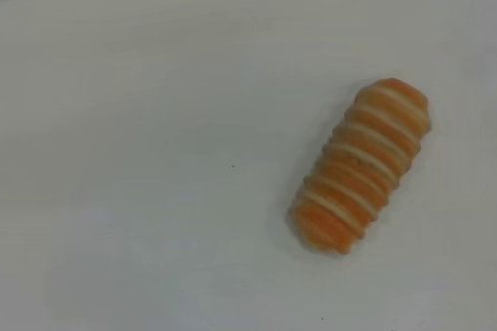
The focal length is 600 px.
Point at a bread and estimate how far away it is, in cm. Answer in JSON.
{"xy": [360, 166], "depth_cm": 44.3}
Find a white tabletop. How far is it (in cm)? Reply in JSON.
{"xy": [73, 198], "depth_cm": 48.6}
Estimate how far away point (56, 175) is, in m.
0.49
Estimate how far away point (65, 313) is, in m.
0.46
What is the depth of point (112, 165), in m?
0.49
